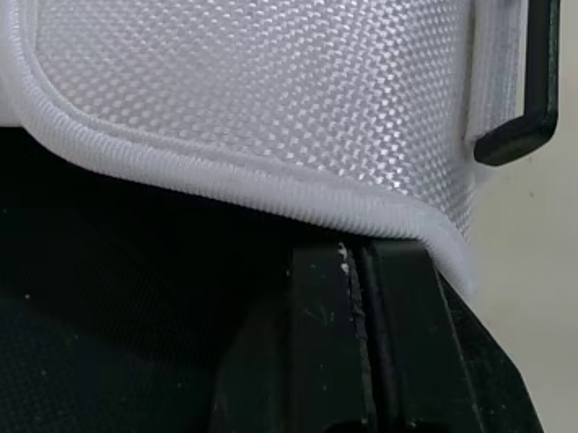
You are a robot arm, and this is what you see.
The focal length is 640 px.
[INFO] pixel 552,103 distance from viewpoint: 0.080 metres
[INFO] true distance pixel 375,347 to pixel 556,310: 0.074 metres
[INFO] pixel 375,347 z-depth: 0.064 metres
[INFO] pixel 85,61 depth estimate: 0.084 metres
